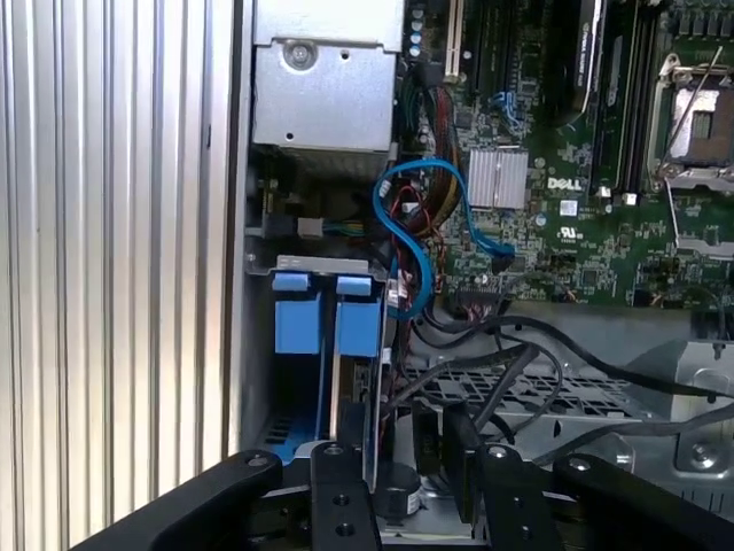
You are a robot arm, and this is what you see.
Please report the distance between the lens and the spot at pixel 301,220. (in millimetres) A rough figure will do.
Approximately 264 mm.
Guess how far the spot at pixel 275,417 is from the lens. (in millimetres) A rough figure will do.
Approximately 308 mm.
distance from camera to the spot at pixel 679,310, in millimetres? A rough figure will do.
The depth is 357 mm.
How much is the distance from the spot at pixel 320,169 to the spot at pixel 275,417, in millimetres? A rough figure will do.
roughly 167 mm
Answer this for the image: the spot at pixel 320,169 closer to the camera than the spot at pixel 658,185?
Yes.
